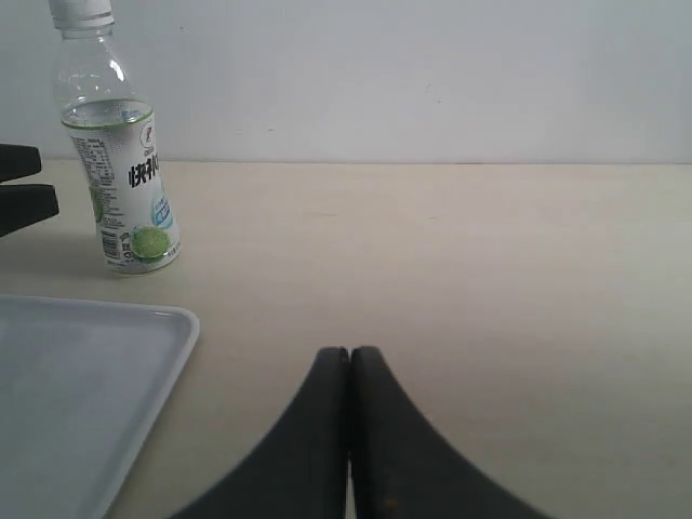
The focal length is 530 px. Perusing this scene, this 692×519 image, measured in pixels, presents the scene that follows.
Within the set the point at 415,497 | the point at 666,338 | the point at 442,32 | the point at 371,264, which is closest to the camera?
the point at 415,497

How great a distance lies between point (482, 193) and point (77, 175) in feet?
1.602

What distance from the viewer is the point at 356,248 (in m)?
0.513

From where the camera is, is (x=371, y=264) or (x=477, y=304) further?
(x=371, y=264)

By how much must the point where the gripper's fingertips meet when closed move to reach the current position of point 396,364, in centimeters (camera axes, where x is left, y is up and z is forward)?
(-3.5, -5.4, 25.9)

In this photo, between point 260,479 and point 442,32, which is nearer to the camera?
point 260,479

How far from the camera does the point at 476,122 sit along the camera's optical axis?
25.53 inches

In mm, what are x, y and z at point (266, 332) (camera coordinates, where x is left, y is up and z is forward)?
(60, -70, 409)

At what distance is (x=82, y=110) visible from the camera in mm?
374

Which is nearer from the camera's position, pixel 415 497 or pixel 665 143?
pixel 415 497

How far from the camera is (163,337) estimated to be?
0.402m

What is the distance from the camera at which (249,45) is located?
603 millimetres

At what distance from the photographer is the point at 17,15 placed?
591mm

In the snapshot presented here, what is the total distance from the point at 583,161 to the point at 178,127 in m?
0.509

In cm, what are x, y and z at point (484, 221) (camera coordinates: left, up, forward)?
(-14.7, 2.1, 55.6)

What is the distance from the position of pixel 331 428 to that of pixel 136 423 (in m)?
0.296

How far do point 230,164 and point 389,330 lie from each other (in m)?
0.370

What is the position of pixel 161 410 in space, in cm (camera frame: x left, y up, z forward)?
(11.7, -10.9, 34.5)

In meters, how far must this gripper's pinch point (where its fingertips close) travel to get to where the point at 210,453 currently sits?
0.233

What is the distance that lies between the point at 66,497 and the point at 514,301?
340mm

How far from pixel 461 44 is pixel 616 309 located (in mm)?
329

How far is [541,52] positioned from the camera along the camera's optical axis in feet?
1.953

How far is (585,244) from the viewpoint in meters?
0.514

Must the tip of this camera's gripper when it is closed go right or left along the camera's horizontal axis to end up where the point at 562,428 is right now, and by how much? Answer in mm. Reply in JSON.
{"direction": "right", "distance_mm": 134}

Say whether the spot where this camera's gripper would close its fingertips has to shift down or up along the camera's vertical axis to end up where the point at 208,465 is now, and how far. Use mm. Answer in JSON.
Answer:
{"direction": "down", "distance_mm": 97}

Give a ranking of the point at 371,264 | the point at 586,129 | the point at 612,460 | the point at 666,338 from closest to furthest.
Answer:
the point at 612,460
the point at 666,338
the point at 371,264
the point at 586,129

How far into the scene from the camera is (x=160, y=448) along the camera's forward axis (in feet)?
1.057
